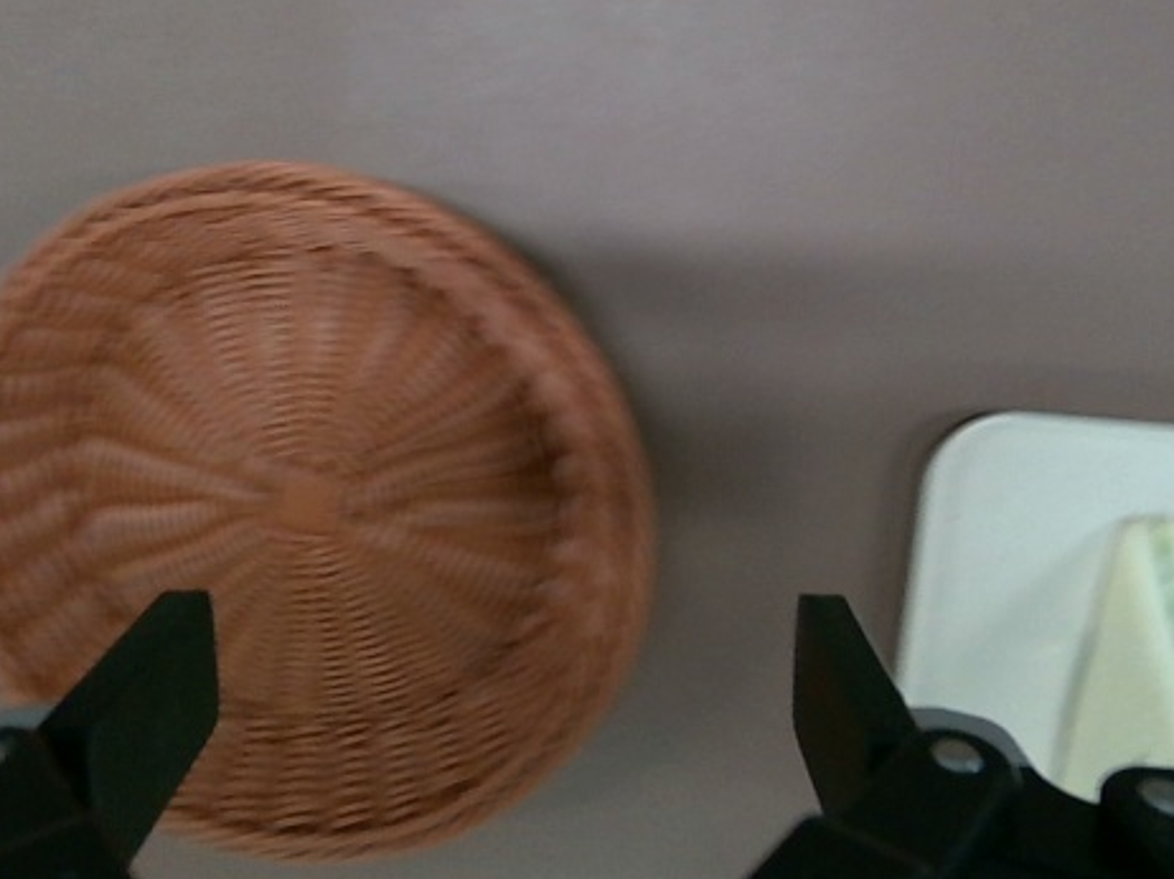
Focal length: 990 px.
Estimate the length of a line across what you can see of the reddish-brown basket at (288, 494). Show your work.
Actual size ~ 28.8 cm
Edge pixels: (17, 267), (578, 744)
Size in pixels = sqrt((578 - 17)**2 + (744 - 267)**2) = 736 px
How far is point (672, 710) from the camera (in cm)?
45.1
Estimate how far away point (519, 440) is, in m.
0.420
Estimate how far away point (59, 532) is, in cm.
43.2
